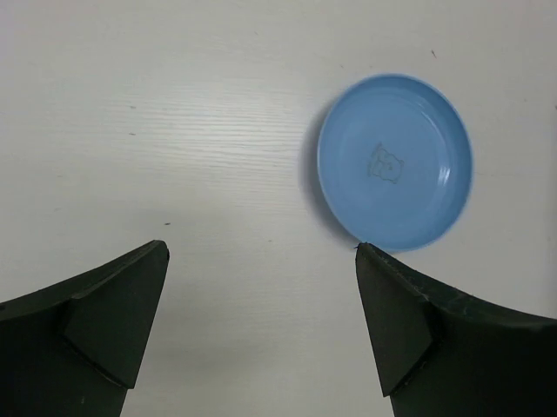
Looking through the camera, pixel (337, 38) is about 15.2 inches away.
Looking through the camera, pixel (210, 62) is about 14.0 inches away.
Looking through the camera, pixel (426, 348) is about 3.1 inches away.
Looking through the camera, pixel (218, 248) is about 14.3 inches away.
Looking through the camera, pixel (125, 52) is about 13.3 inches away.
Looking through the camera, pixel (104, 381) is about 3.8 inches away.
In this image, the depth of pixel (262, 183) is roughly 14.6 inches.
